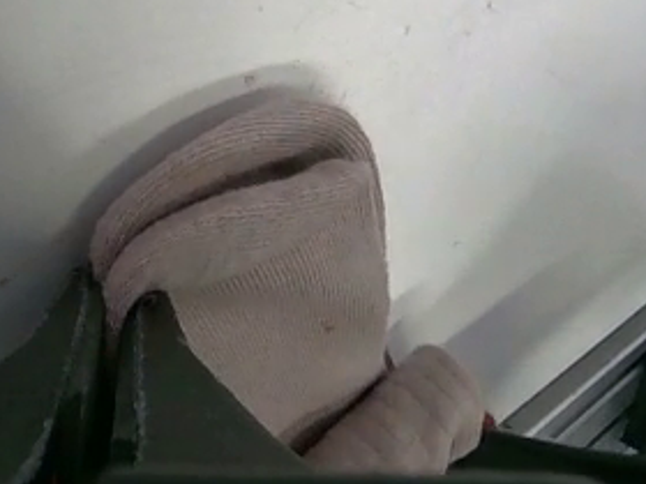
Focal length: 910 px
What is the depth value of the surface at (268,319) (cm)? about 17.4 cm
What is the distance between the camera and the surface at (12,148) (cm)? about 12.6 cm
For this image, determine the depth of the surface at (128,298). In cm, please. about 12.7 cm
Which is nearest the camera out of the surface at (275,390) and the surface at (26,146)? the surface at (26,146)
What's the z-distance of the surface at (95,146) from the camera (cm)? about 13.8 cm
